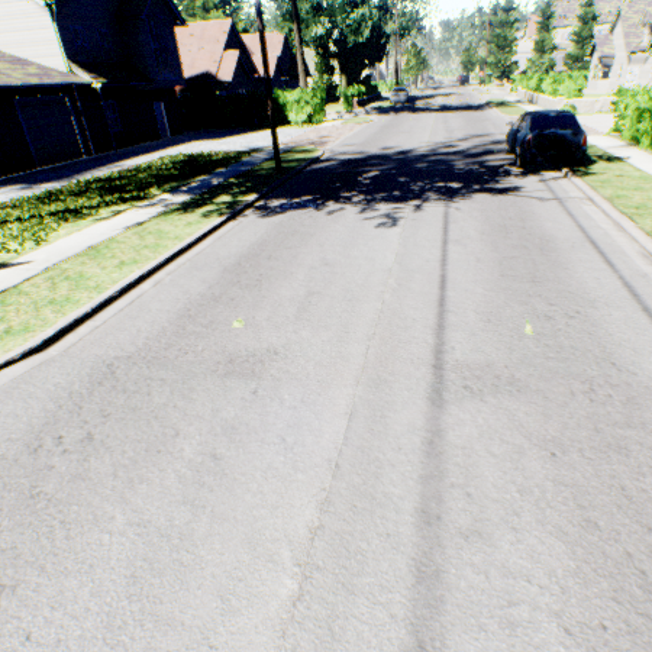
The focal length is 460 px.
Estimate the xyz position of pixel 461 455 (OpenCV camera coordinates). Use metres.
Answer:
(1.20, 1.14, 4.03)

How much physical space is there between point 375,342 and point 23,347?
183 inches

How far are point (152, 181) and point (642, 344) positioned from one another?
16.3m

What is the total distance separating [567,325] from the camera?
587 centimetres

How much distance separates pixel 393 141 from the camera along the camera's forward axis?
74.9 feet

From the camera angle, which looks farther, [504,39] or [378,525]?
[504,39]

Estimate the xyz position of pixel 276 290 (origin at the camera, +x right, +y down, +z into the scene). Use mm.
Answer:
(-800, -581, 7589)

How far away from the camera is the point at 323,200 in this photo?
12.9 metres

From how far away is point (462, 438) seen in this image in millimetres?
4219

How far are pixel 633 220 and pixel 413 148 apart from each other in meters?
12.9

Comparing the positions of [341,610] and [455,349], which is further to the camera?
[455,349]

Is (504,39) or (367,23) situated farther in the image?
(504,39)

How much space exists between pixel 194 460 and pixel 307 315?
294 centimetres

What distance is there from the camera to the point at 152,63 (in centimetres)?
2853

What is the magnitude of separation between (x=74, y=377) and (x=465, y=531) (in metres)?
4.75

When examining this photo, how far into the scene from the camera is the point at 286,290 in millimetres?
7554

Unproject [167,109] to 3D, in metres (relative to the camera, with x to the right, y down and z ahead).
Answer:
(-10.79, -14.83, 32.14)

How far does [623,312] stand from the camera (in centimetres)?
605

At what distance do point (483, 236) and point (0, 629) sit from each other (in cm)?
884

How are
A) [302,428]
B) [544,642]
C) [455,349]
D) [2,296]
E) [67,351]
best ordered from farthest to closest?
1. [2,296]
2. [67,351]
3. [455,349]
4. [302,428]
5. [544,642]

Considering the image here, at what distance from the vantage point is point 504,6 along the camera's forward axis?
6732cm

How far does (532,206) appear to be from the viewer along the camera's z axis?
10.9 meters

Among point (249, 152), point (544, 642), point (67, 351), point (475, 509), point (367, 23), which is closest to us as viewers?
point (544, 642)
